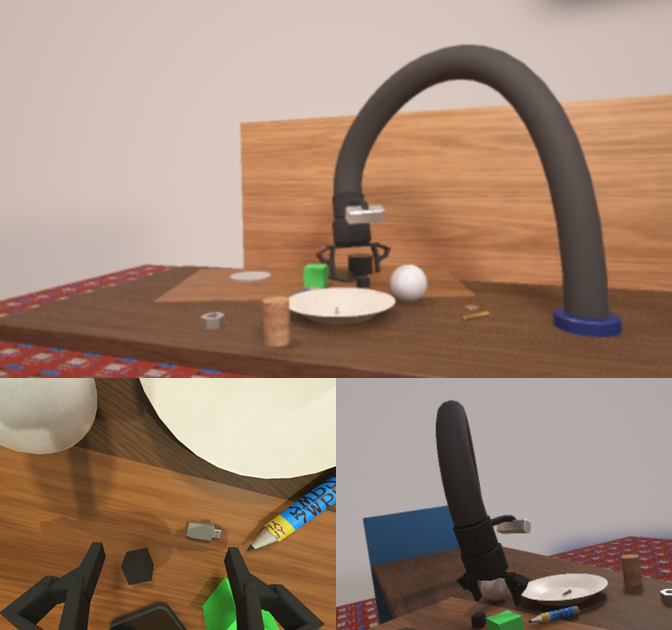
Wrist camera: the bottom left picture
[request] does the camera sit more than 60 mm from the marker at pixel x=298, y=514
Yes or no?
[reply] Yes.
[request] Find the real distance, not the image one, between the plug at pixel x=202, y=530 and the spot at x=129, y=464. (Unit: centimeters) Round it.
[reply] 8 cm.
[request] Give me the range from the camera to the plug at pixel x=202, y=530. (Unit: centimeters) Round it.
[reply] 16 cm.
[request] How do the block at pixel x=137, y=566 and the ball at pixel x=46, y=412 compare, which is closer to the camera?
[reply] The ball.
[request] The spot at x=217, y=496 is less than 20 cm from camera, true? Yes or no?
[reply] Yes.
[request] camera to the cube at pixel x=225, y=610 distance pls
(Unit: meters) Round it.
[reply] 0.16 m.
